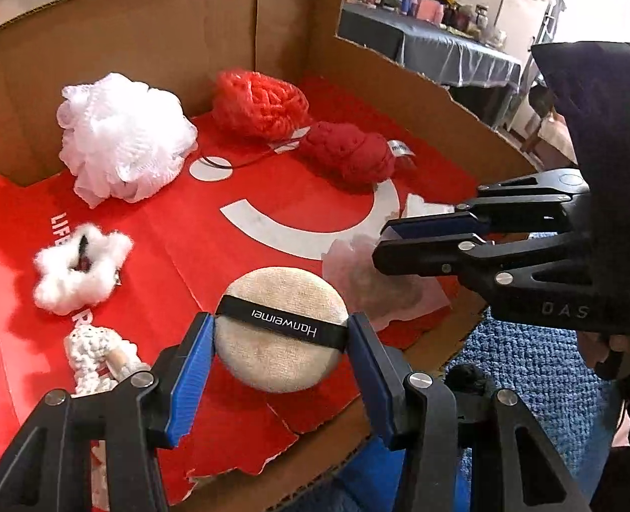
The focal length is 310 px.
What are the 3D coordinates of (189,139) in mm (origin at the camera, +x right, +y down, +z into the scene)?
(-84, -79, 186)

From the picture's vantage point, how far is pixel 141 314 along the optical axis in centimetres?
13.4

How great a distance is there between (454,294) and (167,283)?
0.528 ft

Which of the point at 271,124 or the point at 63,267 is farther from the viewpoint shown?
the point at 271,124

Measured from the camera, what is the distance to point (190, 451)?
100 millimetres

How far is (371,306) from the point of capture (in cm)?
15.4

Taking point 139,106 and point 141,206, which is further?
point 141,206

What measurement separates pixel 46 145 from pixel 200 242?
0.518 feet

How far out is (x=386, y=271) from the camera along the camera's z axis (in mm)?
152

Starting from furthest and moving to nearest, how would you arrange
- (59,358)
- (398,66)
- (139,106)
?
(398,66) > (139,106) > (59,358)

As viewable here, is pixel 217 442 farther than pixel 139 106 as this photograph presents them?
No

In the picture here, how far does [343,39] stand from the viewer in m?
0.233

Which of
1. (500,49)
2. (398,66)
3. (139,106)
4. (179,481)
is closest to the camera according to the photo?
(179,481)

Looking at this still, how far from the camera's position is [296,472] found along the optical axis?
8.6 centimetres

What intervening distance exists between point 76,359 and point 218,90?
21.3 centimetres

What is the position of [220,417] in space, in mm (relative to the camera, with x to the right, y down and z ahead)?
(-38, 70, 114)

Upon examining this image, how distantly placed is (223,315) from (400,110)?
218 millimetres

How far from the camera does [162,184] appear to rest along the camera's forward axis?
0.174 metres

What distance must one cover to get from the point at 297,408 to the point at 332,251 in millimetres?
84

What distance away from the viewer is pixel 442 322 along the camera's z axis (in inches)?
5.80

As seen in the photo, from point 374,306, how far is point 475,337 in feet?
0.252

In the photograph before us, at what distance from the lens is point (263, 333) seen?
4.27 inches

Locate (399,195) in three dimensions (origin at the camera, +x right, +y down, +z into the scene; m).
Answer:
(0.065, -0.045, 0.225)
